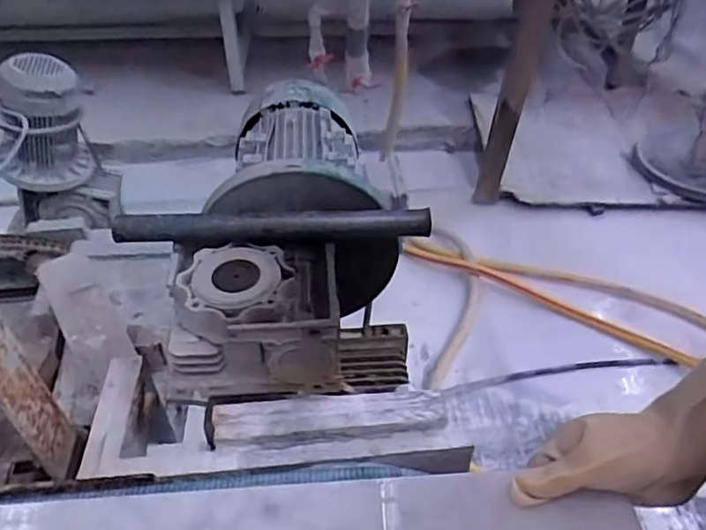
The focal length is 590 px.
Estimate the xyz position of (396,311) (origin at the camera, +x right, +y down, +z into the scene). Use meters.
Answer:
(0.111, 0.118, 1.511)

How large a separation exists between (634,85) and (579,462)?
2441 mm

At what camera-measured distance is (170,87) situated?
238.9cm

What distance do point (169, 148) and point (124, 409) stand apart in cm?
200.4

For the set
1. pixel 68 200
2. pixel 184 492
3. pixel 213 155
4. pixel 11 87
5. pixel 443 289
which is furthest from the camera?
pixel 213 155

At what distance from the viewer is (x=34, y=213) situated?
4.295 ft

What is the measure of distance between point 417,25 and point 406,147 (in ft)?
1.601

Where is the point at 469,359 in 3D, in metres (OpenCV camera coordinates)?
(0.303, 0.243, 1.537)

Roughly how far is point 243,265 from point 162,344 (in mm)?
360

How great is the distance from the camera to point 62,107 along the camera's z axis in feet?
3.769

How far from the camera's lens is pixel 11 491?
431 mm

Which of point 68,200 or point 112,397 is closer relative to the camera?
point 112,397

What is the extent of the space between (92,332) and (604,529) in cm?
57.4

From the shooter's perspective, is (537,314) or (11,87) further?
(537,314)

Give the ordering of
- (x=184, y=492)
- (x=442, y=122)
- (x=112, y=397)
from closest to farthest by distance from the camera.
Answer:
(x=184, y=492) → (x=112, y=397) → (x=442, y=122)

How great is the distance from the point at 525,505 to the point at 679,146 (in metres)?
1.695

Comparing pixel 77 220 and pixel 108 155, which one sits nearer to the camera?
pixel 77 220

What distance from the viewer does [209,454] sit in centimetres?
49.9

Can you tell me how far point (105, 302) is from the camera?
0.748 metres

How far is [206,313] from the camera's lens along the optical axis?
1.529 feet

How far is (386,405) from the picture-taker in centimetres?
51.7

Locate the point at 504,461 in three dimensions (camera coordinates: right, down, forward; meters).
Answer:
(0.330, 0.428, 1.294)

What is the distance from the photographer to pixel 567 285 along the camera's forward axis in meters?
1.789
